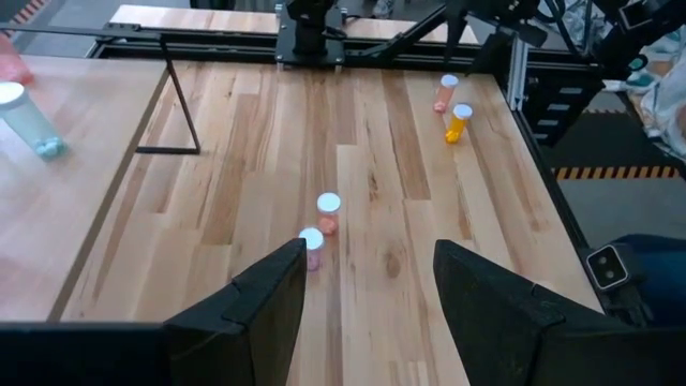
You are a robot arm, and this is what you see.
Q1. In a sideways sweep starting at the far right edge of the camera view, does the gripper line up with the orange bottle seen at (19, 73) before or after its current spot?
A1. After

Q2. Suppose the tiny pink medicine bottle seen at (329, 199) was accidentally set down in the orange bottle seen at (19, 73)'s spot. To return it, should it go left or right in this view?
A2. Right

